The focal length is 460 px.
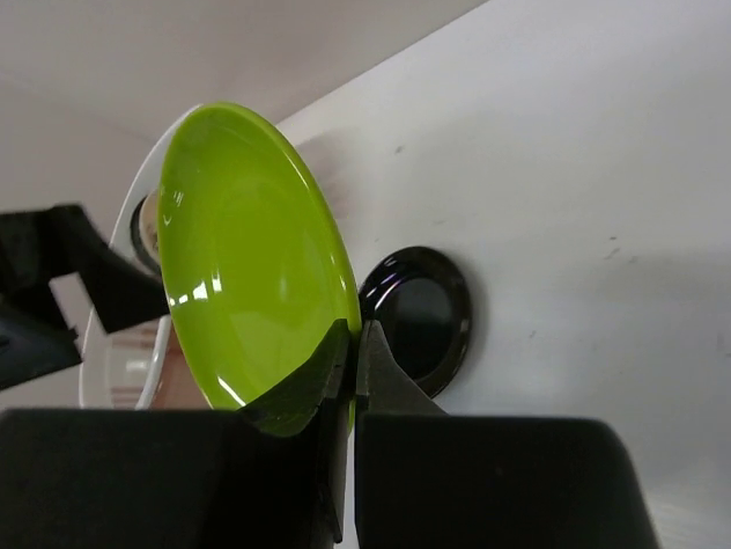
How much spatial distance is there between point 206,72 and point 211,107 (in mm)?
579

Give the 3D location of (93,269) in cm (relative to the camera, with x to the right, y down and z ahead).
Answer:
(-19.1, -0.4, 32.0)

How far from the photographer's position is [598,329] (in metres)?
0.306

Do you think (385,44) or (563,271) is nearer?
(563,271)

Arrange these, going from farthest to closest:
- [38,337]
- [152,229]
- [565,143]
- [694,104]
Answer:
1. [152,229]
2. [565,143]
3. [694,104]
4. [38,337]

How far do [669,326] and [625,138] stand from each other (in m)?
0.141

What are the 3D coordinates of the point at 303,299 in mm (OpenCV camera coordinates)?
(-25, 10, 182)

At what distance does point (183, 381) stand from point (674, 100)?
1.583 feet

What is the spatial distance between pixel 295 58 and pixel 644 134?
1.498 ft

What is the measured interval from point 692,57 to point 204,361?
0.372 metres

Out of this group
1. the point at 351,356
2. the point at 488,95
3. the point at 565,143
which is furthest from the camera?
the point at 488,95

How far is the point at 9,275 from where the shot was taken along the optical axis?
29.2cm

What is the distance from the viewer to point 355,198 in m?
0.553

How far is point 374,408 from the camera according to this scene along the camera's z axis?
7.7cm

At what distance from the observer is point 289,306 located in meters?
0.190

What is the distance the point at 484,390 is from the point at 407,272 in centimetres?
13.3

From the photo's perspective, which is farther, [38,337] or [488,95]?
[488,95]

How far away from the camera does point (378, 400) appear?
8.1 centimetres

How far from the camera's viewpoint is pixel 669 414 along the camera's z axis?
0.864 ft

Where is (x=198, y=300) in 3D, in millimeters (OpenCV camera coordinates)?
(-85, 13, 233)

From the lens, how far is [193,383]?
18.39 inches

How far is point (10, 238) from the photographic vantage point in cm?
29.9
